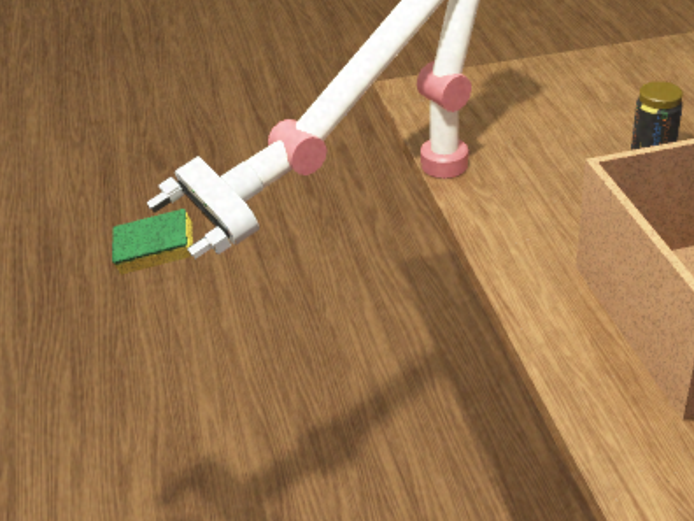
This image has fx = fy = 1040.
Compare the depth of pixel <435, 435> and the sponge at pixel <151, 241>; which is closer to the camera?
sponge at pixel <151, 241>
Compare the depth of pixel <575, 165> and pixel <225, 241>; which is closer to the camera?
pixel <225, 241>
Compare the depth of pixel <386, 44> and pixel <368, 302>; which is closer to the camera?
pixel <386, 44>
Compare the depth of the jar at pixel <658, 114> and pixel <67, 488>; which is closer to the camera?
jar at pixel <658, 114>
Find the distance between pixel <447, 93> and the camera. Answer in m. Just the number.
1.5
Based on this photo, what's the distance between the jar at pixel <658, 114> and the sponge at pixel <151, 241> (m)? Just the number.
0.7
Measure how far pixel <225, 241> and pixel <447, 93> are from each other. Answer in m. Just the number.
0.4
how far pixel <435, 435> from pixel <368, 302>
Answer in m. Just the number.
0.5
